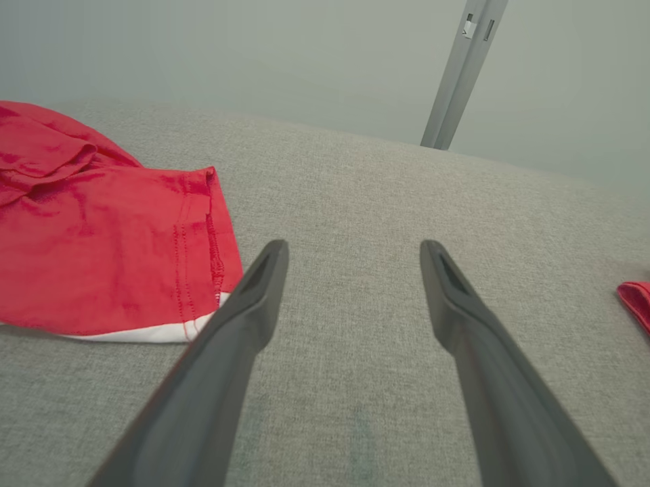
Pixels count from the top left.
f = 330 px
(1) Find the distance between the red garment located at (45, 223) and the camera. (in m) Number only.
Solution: 0.206
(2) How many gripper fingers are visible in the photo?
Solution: Two fingers
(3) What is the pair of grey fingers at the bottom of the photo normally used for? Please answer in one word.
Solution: Grasping
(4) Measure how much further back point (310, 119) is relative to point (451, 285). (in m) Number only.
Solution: 0.605
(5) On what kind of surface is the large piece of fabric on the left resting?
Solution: It is resting on a grey, textured, cloth-like surface.
